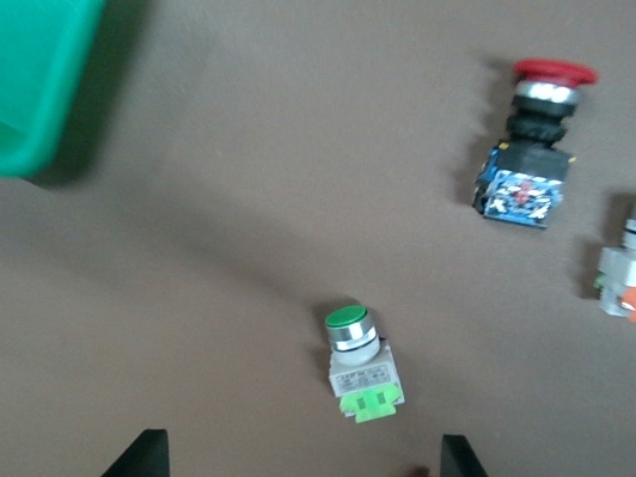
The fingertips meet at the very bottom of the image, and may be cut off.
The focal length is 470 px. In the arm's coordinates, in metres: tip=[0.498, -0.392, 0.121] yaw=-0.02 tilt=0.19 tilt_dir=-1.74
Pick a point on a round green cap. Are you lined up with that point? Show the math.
Round green cap: at (346, 316)
Where the gripper would land: (323, 332)
Offset right in the picture ≈ 0.014 m
Offset up in the picture ≈ 0.015 m
Picture right, in the arm's axes = (cos(yaw), sin(yaw)) = (cos(-0.02), sin(-0.02)) = (1.000, -0.020)
Picture up, in the arm's axes = (-sin(yaw), cos(yaw)) = (0.020, 1.000)
Move = offset right * picture right + offset up * picture up = 0.014 * (1.000, -0.020) + 0.015 * (0.020, 1.000) = (0.014, 0.015) m
Goal = tip + move = (0.498, -0.392) + (0.014, 0.015) = (0.512, -0.377) m
Length of the move = sqrt(0.014^2 + 0.015^2) = 0.021 m
Lined up (within 0.02 m)? 0.021 >= 0.02, so no
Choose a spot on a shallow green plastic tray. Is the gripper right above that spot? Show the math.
Shallow green plastic tray: at (18, 47)
Where the gripper would land: (323, 332)
Offset right in the picture ≈ -0.153 m
Offset up in the picture ≈ 0.162 m
Picture right, in the arm's axes = (cos(yaw), sin(yaw)) = (cos(-0.02), sin(-0.02)) = (1.000, -0.020)
Picture up, in the arm's axes = (-sin(yaw), cos(yaw)) = (0.020, 1.000)
Move = offset right * picture right + offset up * picture up = -0.153 * (1.000, -0.020) + 0.162 * (0.020, 1.000) = (-0.150, 0.165) m
Goal = tip + move = (0.498, -0.392) + (-0.150, 0.165) = (0.348, -0.227) m
Length of the move = sqrt((-0.150)^2 + 0.165^2) = 0.223 m
Lined up (within 0.02 m)? 0.223 >= 0.02, so no
